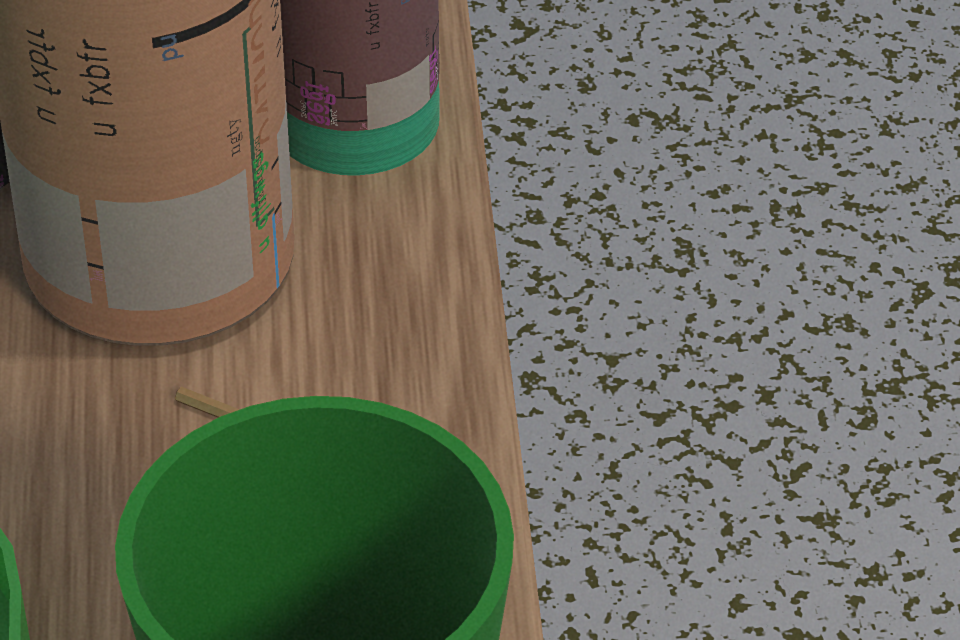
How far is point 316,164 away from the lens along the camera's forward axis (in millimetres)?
741

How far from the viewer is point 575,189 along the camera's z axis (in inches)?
79.42

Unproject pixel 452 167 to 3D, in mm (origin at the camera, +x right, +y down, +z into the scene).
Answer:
(-7, -39, 743)

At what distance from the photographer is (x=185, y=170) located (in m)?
0.656

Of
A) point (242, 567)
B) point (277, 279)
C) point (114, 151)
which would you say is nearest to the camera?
point (242, 567)

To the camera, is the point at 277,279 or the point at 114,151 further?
the point at 277,279

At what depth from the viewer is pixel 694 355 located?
1905 millimetres

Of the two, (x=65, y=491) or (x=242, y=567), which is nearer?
(x=242, y=567)

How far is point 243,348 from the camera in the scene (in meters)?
0.698

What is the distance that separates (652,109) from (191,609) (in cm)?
154.6

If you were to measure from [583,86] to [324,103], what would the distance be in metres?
1.378

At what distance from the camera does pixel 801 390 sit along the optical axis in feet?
6.179

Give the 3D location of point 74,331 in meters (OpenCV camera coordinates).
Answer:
(-0.097, 0.003, 0.701)

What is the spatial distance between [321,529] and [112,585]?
0.330 feet

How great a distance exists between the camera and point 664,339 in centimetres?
191.6

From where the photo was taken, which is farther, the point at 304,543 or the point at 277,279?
the point at 277,279

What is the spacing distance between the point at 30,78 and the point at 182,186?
0.042 m

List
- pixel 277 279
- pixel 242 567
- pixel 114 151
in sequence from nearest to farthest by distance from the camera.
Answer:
pixel 242 567 < pixel 114 151 < pixel 277 279

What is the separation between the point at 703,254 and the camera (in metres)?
1.972

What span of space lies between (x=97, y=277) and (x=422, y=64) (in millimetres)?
103

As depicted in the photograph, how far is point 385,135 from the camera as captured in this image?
0.733m

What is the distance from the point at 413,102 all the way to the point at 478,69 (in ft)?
4.530

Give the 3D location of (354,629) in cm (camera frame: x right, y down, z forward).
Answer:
(-2.5, 6.1, 57.8)
